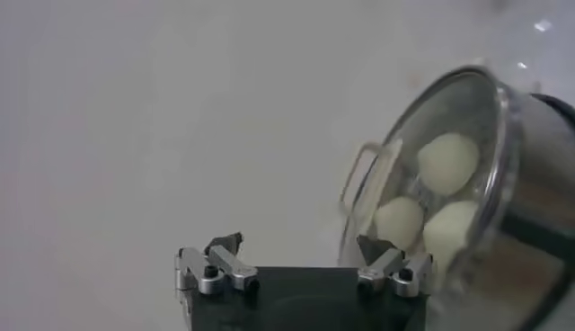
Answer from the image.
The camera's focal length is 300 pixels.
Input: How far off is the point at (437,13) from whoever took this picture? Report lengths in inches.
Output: 26.6
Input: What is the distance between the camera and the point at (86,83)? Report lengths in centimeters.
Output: 62.5
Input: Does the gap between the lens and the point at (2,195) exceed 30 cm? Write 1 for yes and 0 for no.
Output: 1
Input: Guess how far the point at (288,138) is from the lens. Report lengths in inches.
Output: 25.9
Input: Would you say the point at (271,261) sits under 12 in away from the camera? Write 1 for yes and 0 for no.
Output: 0
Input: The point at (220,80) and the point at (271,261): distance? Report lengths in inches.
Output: 16.1
